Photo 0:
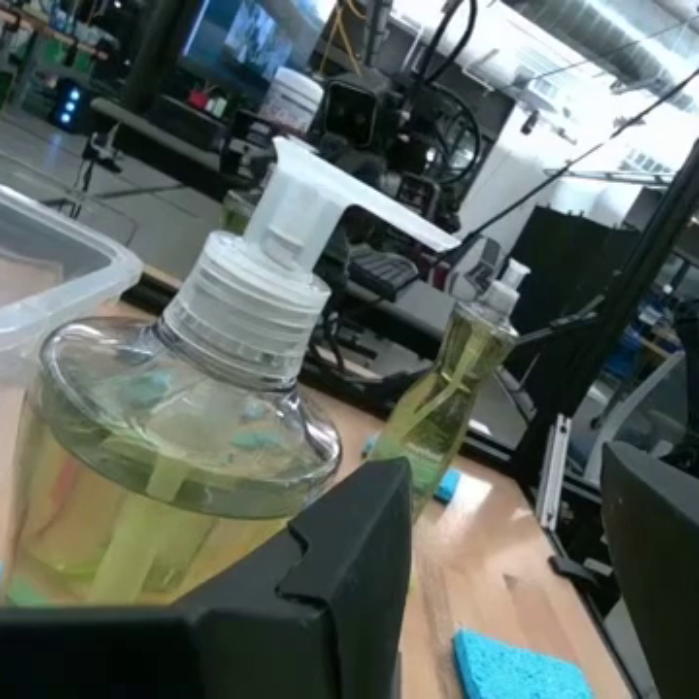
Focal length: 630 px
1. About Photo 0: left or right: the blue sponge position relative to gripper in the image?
right
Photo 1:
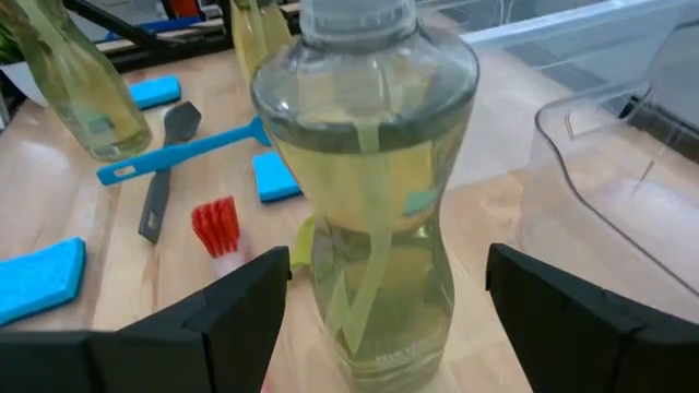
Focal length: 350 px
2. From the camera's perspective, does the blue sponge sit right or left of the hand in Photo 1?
left
